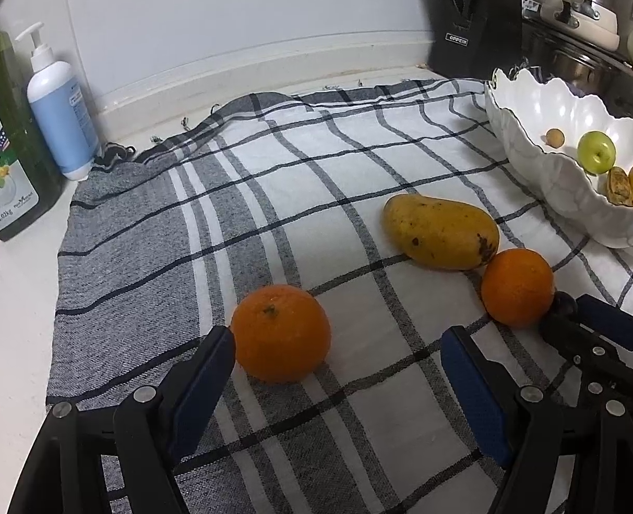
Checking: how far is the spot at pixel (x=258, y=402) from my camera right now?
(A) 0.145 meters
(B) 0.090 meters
(A) 0.145 meters
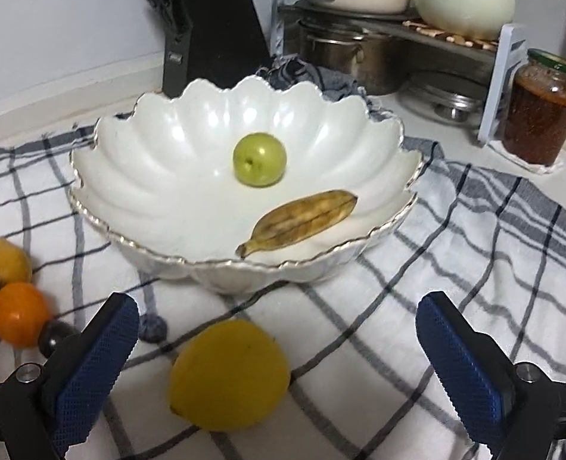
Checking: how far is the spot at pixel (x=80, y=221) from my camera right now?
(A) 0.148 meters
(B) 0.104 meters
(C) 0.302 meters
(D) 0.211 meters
(C) 0.302 meters
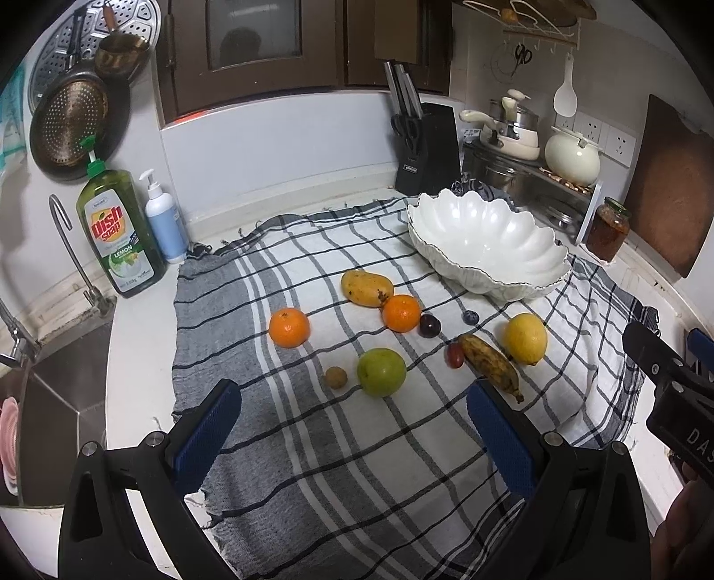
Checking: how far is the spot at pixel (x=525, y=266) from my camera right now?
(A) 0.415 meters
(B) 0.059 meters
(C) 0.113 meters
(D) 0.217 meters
(A) 0.415 meters
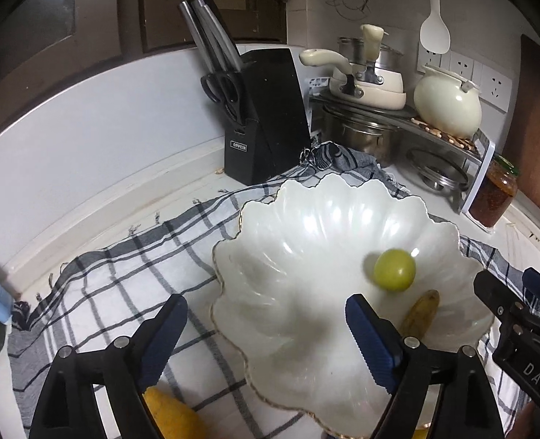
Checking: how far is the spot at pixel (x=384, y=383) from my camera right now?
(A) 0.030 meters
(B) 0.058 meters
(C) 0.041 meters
(B) 0.058 meters
